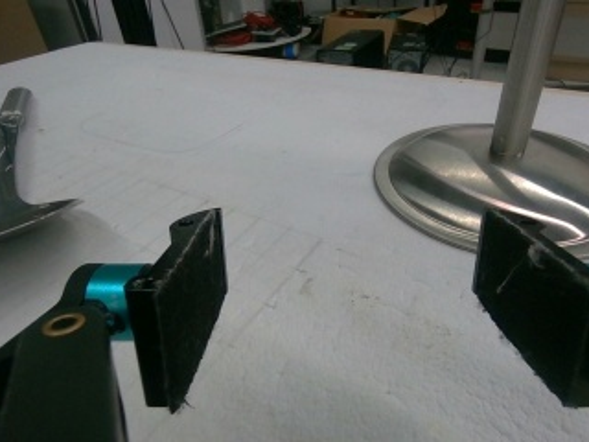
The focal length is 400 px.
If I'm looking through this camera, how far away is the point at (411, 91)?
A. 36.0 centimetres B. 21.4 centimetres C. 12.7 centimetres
A.
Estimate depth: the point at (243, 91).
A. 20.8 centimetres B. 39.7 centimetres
B.
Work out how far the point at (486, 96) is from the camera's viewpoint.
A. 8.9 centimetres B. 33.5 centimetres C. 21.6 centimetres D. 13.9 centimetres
B.
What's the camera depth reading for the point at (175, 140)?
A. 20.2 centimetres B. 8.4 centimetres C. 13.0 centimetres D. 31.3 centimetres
D.
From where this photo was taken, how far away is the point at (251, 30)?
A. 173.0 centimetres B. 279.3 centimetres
B.
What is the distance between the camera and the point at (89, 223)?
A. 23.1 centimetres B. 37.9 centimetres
A.
